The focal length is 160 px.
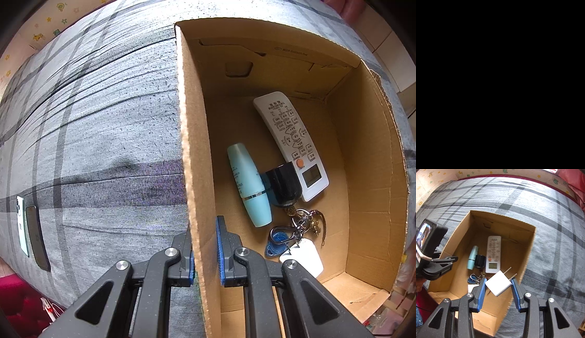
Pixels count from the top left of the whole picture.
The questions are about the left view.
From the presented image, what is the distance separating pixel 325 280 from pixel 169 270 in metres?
0.236

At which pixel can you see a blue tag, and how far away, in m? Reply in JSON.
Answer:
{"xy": [278, 241], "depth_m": 0.160}

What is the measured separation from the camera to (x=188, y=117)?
72mm

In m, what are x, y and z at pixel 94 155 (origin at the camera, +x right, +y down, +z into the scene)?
(-0.167, -0.037, 0.198)

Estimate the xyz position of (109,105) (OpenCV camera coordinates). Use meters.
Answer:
(-0.154, -0.120, 0.206)

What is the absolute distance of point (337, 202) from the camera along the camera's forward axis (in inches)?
6.48

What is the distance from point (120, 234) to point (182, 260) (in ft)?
0.491

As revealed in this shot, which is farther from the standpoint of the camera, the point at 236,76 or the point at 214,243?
the point at 236,76

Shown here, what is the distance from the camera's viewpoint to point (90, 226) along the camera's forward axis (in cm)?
18.5

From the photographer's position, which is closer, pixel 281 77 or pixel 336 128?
pixel 281 77

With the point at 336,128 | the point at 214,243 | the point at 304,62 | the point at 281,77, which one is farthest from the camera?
the point at 336,128

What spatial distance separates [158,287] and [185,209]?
0.414ft

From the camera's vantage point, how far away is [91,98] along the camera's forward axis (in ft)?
0.699

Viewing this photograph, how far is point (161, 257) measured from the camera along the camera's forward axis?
0.074 meters

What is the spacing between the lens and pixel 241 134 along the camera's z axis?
180 mm

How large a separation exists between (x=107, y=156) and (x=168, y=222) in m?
0.128

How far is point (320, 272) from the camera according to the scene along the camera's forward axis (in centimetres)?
13.4

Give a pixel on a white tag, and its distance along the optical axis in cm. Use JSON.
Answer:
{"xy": [302, 255], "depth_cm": 14.0}

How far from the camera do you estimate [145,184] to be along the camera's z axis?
0.186 metres
